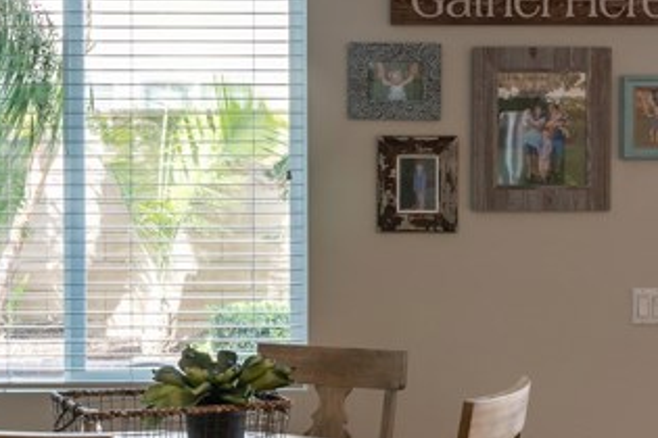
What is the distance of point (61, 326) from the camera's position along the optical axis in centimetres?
349

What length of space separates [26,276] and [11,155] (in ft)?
1.21

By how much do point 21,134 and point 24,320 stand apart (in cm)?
56

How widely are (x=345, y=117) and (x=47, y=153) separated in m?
0.91

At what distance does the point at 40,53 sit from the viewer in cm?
348

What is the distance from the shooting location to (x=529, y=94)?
338cm

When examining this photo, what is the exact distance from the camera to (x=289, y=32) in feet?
11.4

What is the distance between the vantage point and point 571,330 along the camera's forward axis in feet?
11.1

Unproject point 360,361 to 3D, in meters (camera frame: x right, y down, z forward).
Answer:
(0.08, 0.38, 3.01)

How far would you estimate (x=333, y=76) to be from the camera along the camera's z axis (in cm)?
342

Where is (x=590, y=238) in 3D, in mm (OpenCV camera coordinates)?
(784, 60, 3393)

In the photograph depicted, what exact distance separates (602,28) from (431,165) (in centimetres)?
66

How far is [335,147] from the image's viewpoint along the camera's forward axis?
341cm

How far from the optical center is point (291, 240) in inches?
137

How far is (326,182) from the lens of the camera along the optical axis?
134 inches

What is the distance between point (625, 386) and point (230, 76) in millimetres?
1521

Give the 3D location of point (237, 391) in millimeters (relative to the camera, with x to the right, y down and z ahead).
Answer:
(-194, 366, 2425)

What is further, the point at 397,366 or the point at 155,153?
the point at 155,153

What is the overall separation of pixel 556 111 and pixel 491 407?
1.45 metres

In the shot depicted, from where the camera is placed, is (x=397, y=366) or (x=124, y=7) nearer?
(x=397, y=366)
